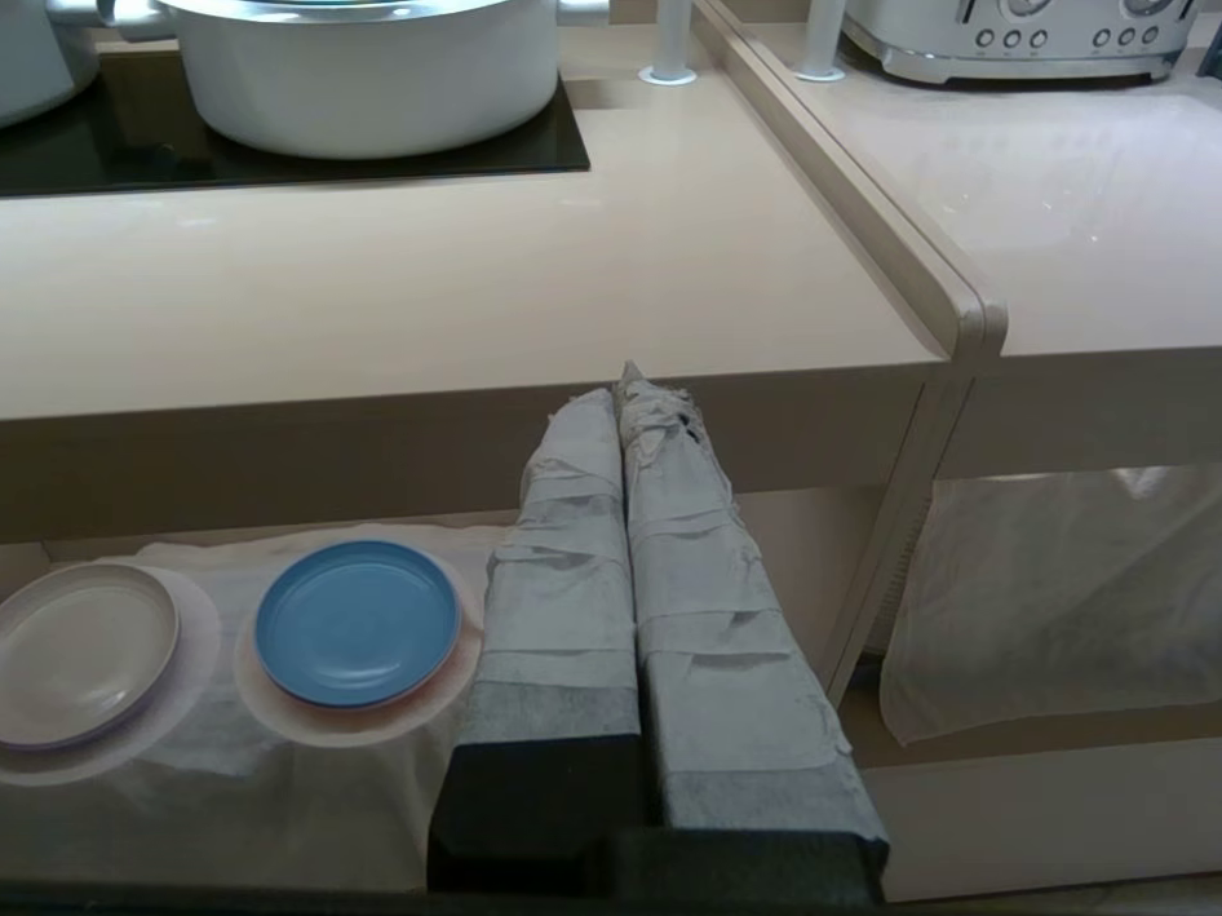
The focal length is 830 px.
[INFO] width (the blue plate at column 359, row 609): 186 millimeters
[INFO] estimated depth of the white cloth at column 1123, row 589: 769 millimeters
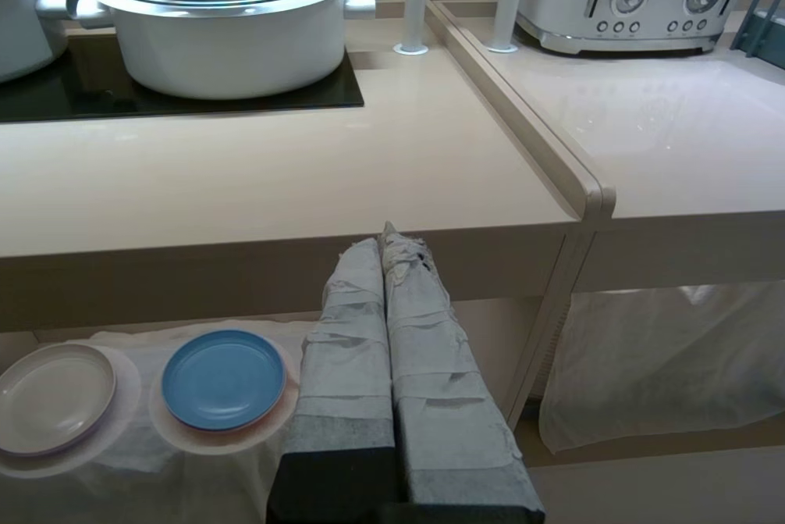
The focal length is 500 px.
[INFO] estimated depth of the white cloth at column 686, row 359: 770 millimeters
